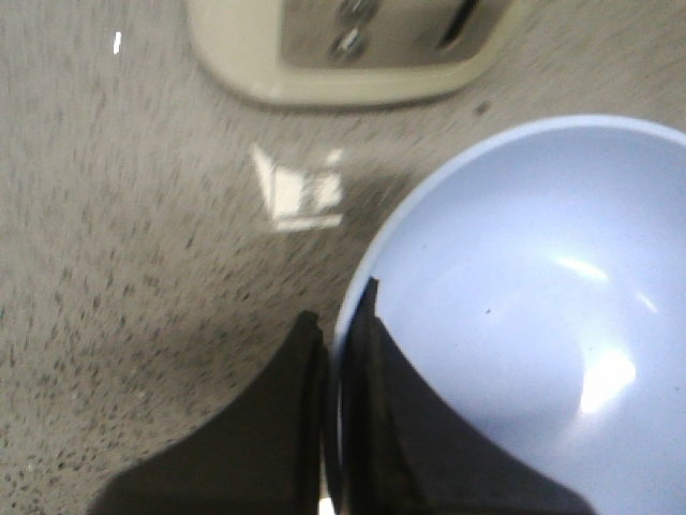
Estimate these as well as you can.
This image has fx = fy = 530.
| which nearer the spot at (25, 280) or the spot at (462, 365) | The spot at (462, 365). |
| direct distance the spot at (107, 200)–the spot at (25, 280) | 4.7 cm. |
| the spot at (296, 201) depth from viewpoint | 25.0 cm. |
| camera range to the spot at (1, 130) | 23.9 cm. |
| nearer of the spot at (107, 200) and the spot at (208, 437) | The spot at (208, 437). |
